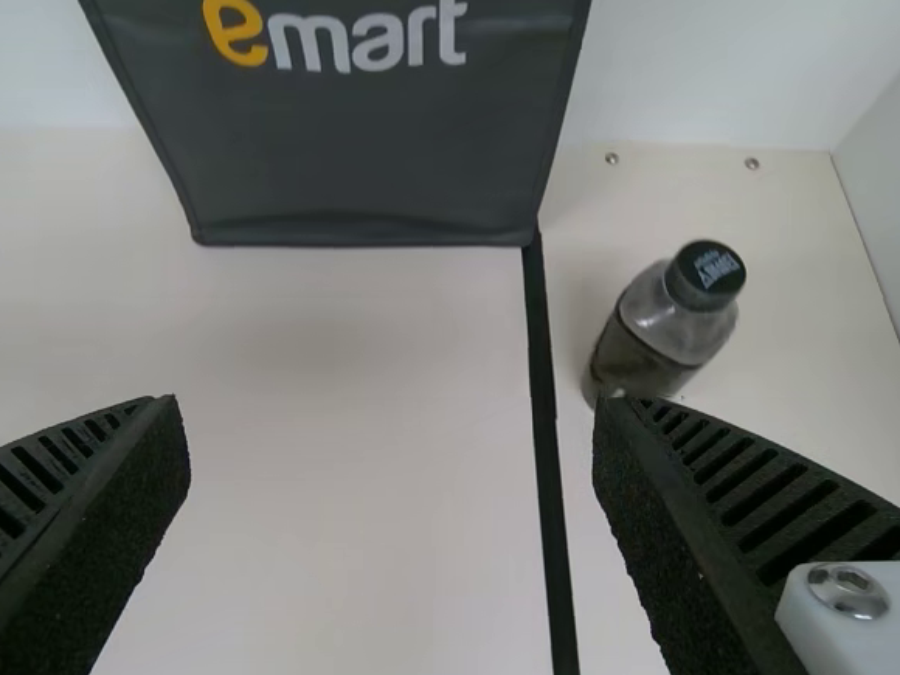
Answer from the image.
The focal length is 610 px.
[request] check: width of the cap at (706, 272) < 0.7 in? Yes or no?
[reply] no
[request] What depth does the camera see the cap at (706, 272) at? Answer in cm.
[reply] approx. 33.5 cm
